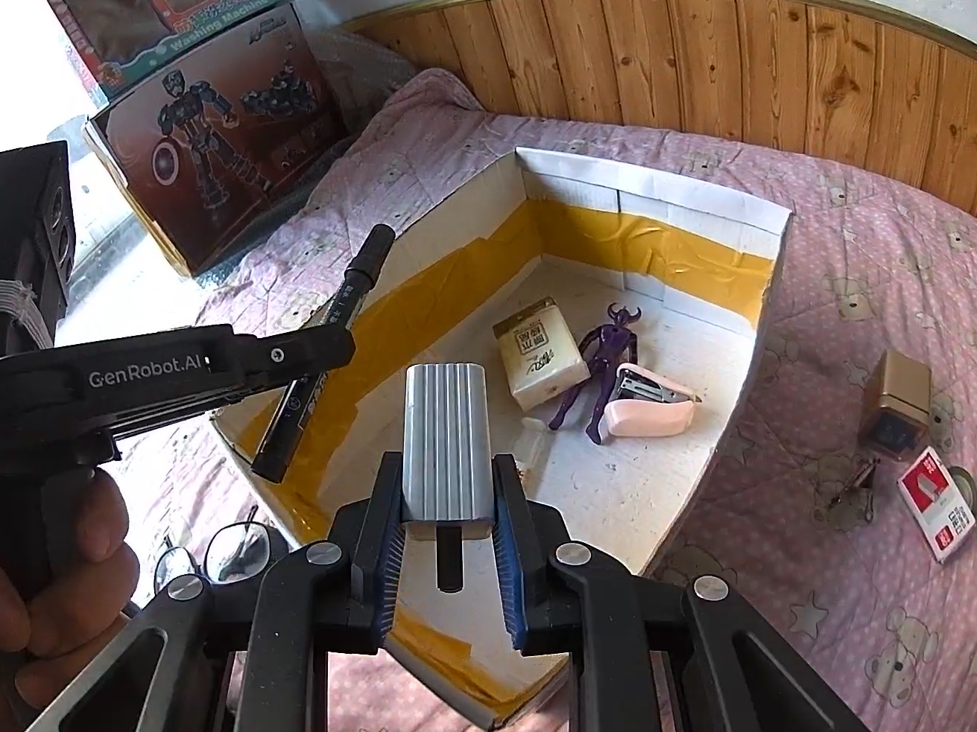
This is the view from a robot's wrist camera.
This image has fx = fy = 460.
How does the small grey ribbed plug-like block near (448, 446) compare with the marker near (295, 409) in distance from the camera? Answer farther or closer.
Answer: closer
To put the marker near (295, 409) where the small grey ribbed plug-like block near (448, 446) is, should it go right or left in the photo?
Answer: right
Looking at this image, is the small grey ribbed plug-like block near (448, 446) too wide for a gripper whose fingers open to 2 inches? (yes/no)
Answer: no
